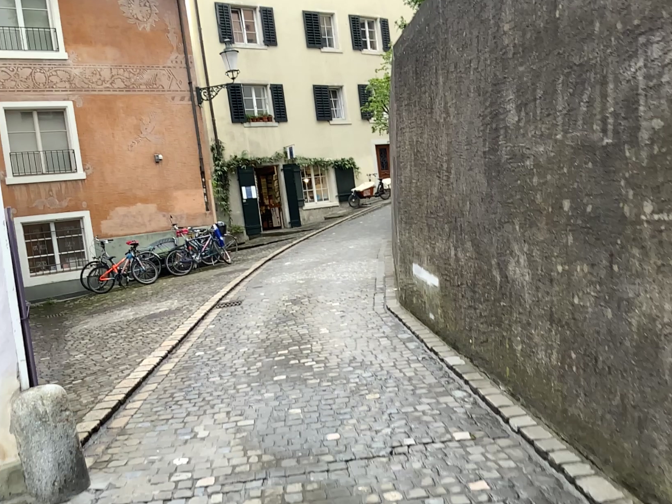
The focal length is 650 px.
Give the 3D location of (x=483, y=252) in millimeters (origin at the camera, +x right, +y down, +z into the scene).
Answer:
(1002, 1, 4461)

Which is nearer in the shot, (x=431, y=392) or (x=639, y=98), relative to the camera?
(x=639, y=98)

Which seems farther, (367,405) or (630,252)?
(367,405)

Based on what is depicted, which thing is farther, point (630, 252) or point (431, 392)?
point (431, 392)

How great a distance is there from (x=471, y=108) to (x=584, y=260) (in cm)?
182

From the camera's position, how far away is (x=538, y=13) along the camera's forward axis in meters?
3.50

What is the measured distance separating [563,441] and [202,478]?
1.88 m

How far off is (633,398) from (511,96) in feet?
6.35

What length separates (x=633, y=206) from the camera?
268 centimetres

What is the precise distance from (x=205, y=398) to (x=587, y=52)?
11.2ft

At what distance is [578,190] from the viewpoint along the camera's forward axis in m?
3.14

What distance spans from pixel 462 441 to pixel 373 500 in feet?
2.65

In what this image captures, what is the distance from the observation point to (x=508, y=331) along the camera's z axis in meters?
4.08

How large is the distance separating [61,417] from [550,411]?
2.56 m

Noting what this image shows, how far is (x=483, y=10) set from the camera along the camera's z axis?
430 centimetres

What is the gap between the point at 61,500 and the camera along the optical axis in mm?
3208

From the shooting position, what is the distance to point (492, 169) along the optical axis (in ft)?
13.9

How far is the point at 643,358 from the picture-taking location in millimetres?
2645

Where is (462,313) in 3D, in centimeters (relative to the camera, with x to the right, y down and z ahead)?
(95, 46, 496)

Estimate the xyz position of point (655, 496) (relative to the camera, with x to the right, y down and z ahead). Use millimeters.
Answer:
(1251, 961, 2601)

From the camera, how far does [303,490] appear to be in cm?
322
